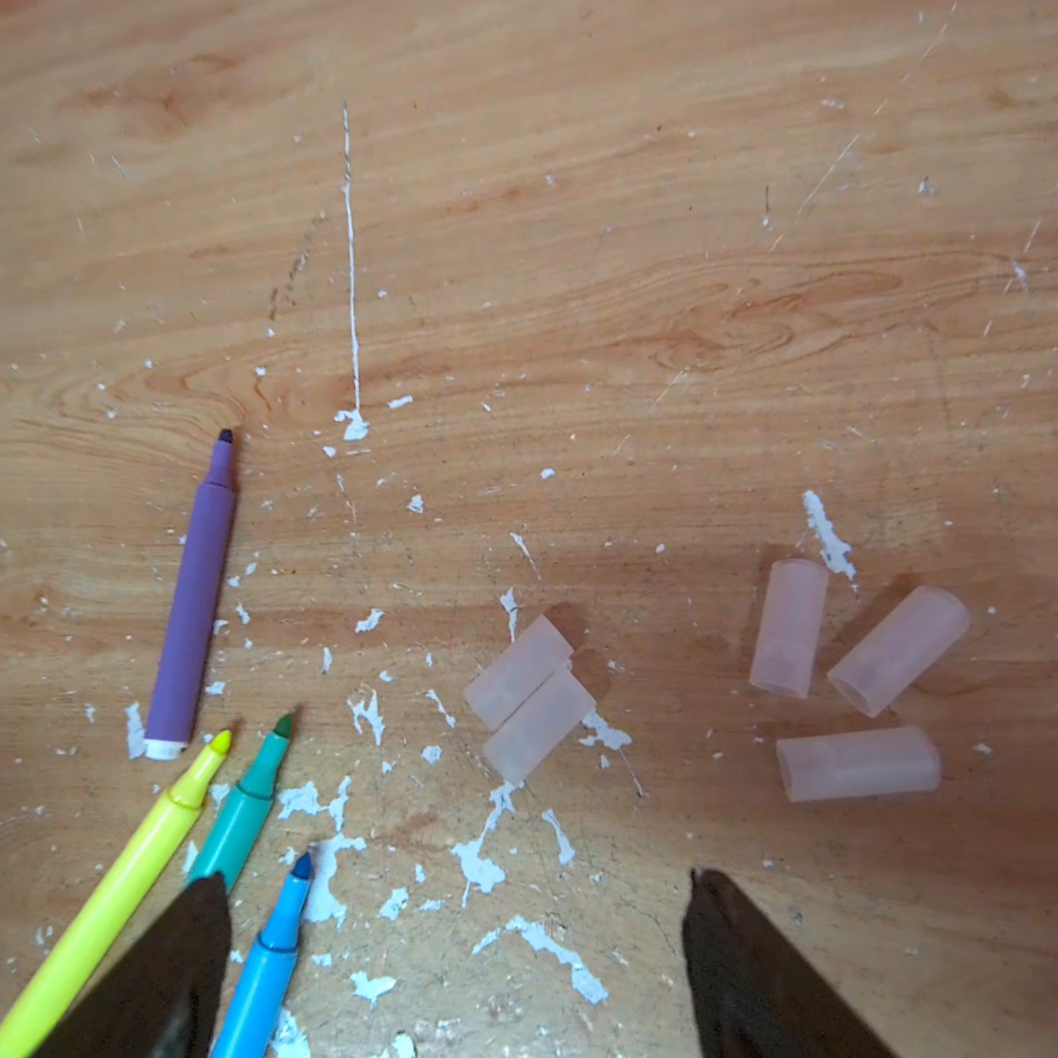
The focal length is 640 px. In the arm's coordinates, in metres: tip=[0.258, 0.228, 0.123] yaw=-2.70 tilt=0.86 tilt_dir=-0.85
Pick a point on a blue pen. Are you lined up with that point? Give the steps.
Blue pen: pixel (268, 972)
Where the gripper would land if lowered vertically: (573, 855)
Offset right in the image ≈ -0.094 m
Offset up in the image ≈ -0.033 m
Image right, in the arm's axes = (cos(yaw), sin(yaw)) = (cos(-2.70), sin(-2.70)) = (-0.904, -0.427)
Image up, in the arm's axes = (-sin(yaw), cos(yaw)) = (0.427, -0.904)
Move = offset right × image right + offset up × image up = -0.094 × (-0.904, -0.427) + (-0.033) × (0.427, -0.904) = (0.071, 0.070) m
Target = tip + move = (0.258, 0.228) + (0.071, 0.070) = (0.329, 0.298) m
Length of the move = √(0.071² + 0.070²) = 0.100 m
Lined up (within 0.02 m)? 0.100 ≥ 0.02, so no
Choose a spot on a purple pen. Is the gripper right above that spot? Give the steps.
Purple pen: pixel (211, 515)
Where the gripper would land if lowered vertically: (573, 855)
Offset right in the image ≈ -0.136 m
Offset up in the image ≈ 0.113 m
Image right, in the arm's axes = (cos(yaw), sin(yaw)) = (cos(-2.70), sin(-2.70)) = (-0.904, -0.427)
Image up, in the arm's axes = (-sin(yaw), cos(yaw)) = (0.427, -0.904)
Move = offset right × image right + offset up × image up = -0.136 × (-0.904, -0.427) + 0.113 × (0.427, -0.904) = (0.171, -0.044) m
Target = tip + move = (0.258, 0.228) + (0.171, -0.044) = (0.429, 0.184) m
Length of the move = √(0.171² + (-0.044)²) = 0.177 m
Lined up (within 0.02 m)? 0.177 ≥ 0.02, so no
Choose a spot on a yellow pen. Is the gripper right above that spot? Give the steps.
Yellow pen: pixel (92, 932)
Where the gripper would land if lowered vertically: (573, 855)
Offset right in the image ≈ -0.162 m
Offset up in the image ≈ -0.026 m
Image right, in the arm's axes = (cos(yaw), sin(yaw)) = (cos(-2.70), sin(-2.70)) = (-0.904, -0.427)
Image up, in the arm's axes = (-sin(yaw), cos(yaw)) = (0.427, -0.904)
Move = offset right × image right + offset up × image up = -0.162 × (-0.904, -0.427) + (-0.026) × (0.427, -0.904) = (0.135, 0.093) m
Target = tip + move = (0.258, 0.228) + (0.135, 0.093) = (0.393, 0.321) m
Length of the move = √(0.135² + 0.093²) = 0.164 m
Lined up (within 0.02 m)? 0.164 ≥ 0.02, so no
